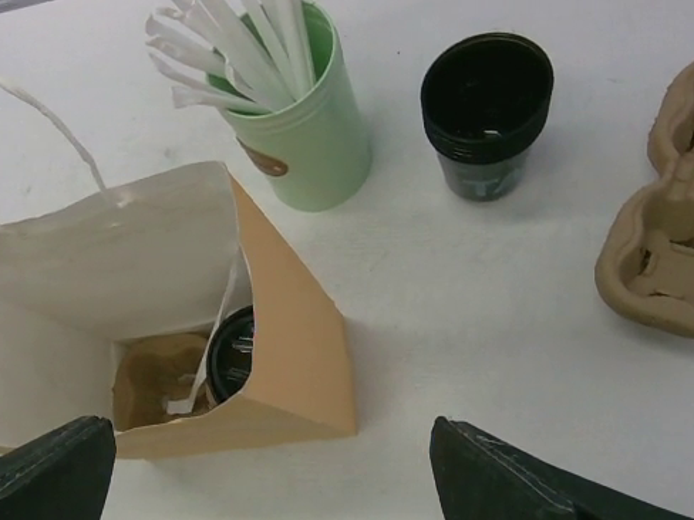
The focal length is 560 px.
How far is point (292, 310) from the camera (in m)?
0.34
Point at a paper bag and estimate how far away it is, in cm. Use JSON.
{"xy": [14, 327], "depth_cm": 39.7}
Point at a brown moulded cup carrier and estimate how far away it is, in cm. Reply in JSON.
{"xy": [663, 273], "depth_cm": 41.4}
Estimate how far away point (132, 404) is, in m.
0.51
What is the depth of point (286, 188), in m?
0.51
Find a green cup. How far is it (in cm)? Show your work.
Pixel: (312, 147)
Edges: (250, 155), (351, 83)
Size in the image = sqrt((351 - 250)**2 + (155 - 83)**2) = 124 px
Real size ~ 9.9 cm
Distance from the camera = focal length * real size / size in the image = 560 * 9.9 / 124 = 44.7 cm
